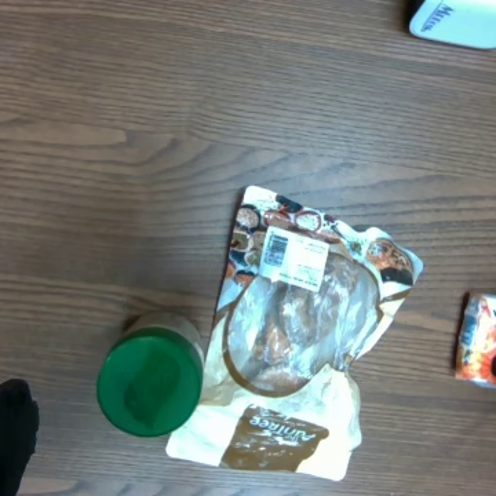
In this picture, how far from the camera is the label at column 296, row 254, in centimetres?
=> about 34.0 cm
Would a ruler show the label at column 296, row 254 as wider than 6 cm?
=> no
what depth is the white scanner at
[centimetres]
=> about 34.4 cm
